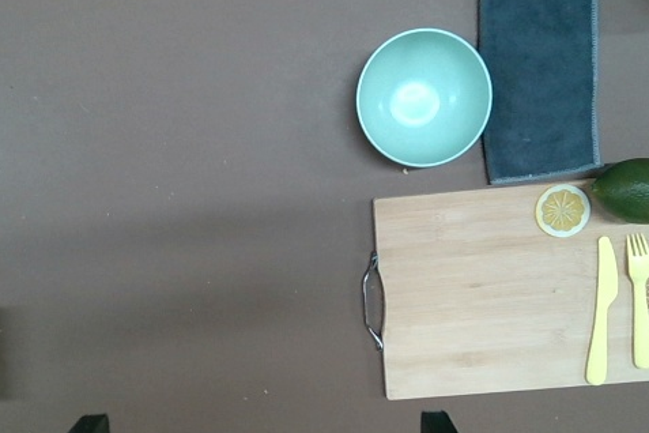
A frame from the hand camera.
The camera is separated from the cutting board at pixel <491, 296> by 59.4 centimetres.
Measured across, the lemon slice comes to 5.9 centimetres.
